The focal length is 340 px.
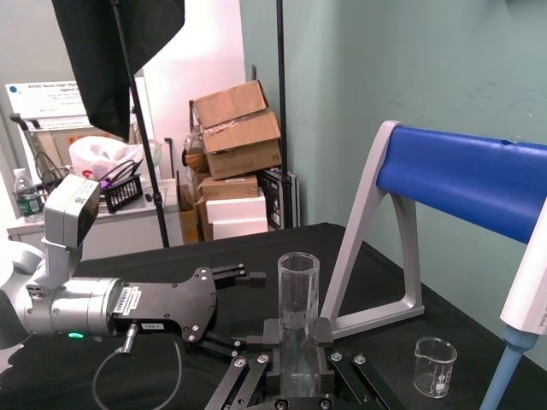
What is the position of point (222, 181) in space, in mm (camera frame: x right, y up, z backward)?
(-294, 157, -1830)

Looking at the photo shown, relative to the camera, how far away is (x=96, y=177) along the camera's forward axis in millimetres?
1283

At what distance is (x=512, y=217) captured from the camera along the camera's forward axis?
245 millimetres

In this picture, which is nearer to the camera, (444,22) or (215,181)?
(444,22)

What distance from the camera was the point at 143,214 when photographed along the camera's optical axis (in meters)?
1.183

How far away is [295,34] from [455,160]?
4.818 feet

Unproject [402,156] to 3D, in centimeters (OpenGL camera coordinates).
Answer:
(13.2, 5.7, -35.4)

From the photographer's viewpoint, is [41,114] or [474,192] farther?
[41,114]

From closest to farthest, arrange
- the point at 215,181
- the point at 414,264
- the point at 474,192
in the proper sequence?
the point at 474,192 < the point at 414,264 < the point at 215,181

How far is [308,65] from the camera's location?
1462 mm

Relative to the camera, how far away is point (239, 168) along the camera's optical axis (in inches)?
72.62

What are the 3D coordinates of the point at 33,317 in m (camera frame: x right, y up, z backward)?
(-0.225, -0.099, -0.308)

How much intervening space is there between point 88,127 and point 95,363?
4.738 ft

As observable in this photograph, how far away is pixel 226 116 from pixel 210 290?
150.1 cm

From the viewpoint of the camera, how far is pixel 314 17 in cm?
134.8

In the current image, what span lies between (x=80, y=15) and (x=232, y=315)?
36.70 inches

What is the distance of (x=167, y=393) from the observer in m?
0.364

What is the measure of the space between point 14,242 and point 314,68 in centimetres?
130.7

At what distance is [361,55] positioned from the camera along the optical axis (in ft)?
3.571

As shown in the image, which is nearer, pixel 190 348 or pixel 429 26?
pixel 190 348

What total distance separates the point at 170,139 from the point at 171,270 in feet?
6.896

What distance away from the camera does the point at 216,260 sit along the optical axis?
0.671 metres

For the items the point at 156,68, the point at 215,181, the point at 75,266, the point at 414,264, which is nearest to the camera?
the point at 75,266
